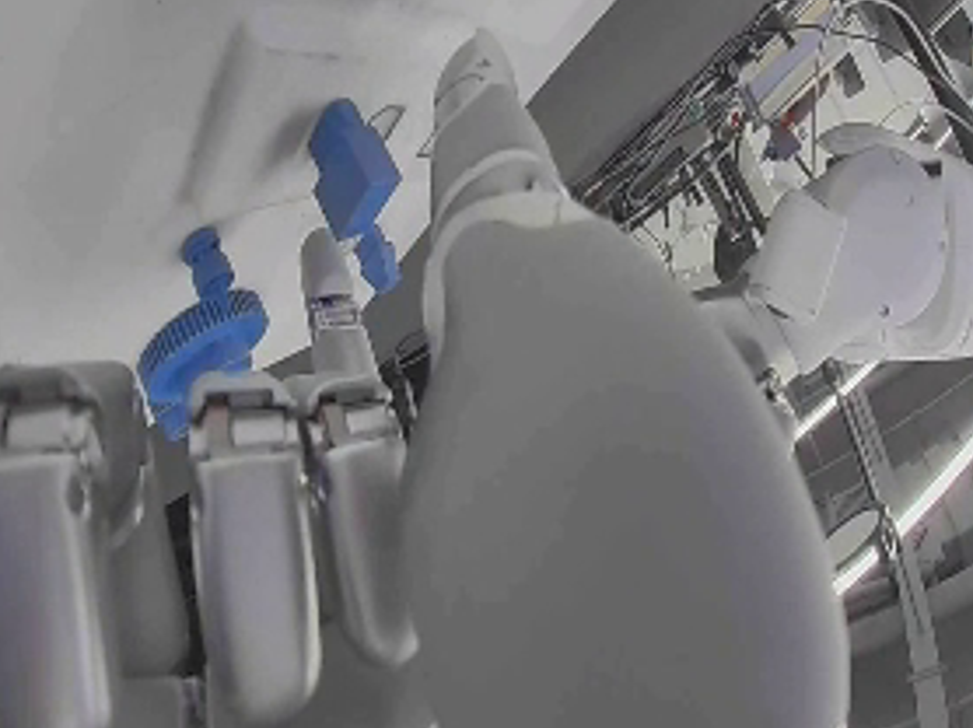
How far is the small blue block at (358, 173) from where the picture was taken (inches)? No need to be exact. Number only.
5

Would the small blue block at (358, 173) go between two walls 2 inches apart?
Yes

